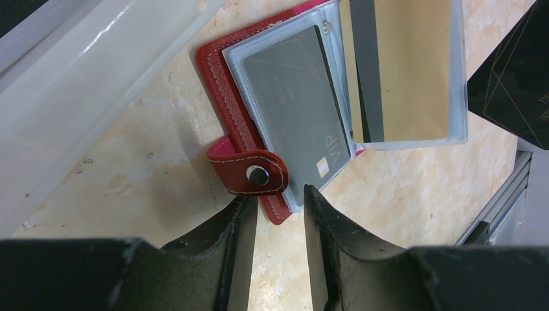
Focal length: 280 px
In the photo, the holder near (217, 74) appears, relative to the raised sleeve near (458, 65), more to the left.
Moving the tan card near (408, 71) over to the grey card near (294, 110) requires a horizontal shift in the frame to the left.
